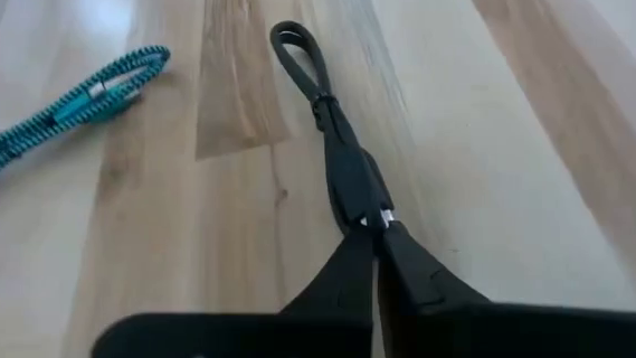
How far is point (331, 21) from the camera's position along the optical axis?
14.8cm

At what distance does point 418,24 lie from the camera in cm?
13.8

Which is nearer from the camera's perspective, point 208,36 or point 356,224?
point 356,224

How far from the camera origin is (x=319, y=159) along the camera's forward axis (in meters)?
0.123

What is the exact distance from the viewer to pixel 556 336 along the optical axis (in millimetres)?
33

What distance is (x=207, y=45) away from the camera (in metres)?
0.157

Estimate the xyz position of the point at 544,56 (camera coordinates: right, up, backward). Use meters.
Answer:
(0.079, 0.043, -0.122)

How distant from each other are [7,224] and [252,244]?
0.093m

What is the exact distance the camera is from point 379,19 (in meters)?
0.143

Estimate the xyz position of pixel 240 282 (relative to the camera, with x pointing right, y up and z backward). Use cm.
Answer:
(-2.3, -3.1, -11.0)

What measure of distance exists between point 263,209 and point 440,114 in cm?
6.7

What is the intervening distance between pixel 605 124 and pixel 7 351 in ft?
0.640

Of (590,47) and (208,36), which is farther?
(208,36)

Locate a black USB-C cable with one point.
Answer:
(344,159)

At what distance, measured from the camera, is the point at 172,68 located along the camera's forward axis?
154mm

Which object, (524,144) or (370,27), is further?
(370,27)

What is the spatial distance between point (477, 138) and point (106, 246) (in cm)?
12.7

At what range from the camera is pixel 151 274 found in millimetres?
116
